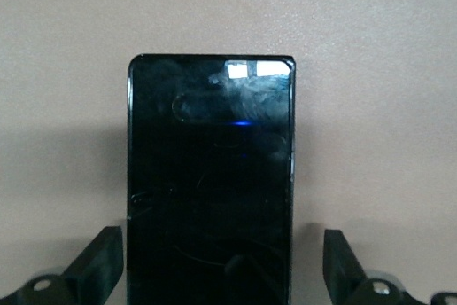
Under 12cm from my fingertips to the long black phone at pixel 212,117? Yes.
